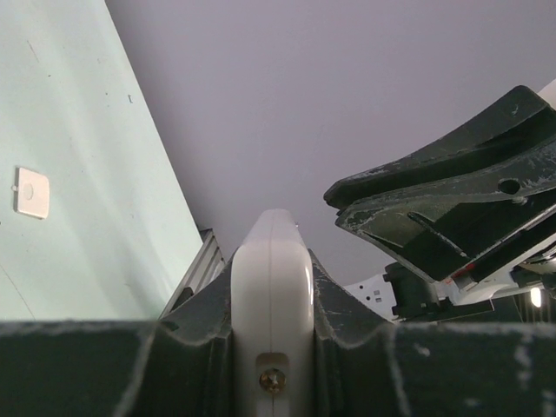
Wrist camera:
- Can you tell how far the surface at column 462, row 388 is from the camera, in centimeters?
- About 3.1 cm.
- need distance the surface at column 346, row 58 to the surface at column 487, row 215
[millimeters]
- Straight line: 579 mm.
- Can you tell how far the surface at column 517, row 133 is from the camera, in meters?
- I'd say 0.188 m.
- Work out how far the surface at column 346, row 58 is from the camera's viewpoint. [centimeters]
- 69.5 cm from the camera.
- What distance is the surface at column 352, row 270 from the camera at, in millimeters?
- Approximately 848 mm.
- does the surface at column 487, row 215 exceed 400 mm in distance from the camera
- nope
